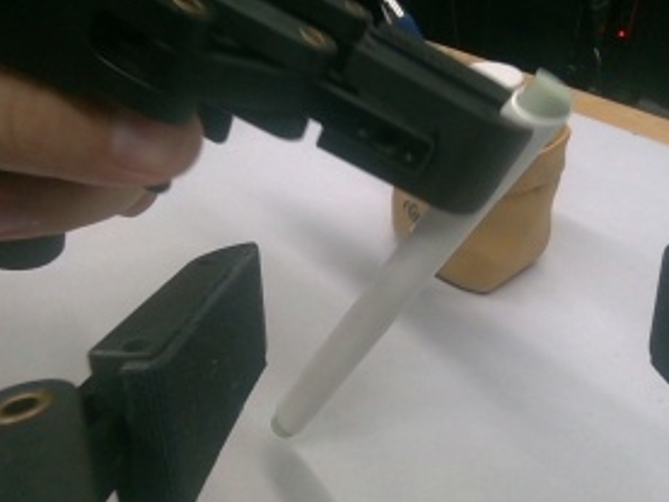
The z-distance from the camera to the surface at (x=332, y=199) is 13 inches.
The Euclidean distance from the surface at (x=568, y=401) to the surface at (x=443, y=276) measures 3 inches.
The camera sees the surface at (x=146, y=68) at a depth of 3 inches.
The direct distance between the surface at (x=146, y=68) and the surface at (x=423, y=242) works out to 3 inches.
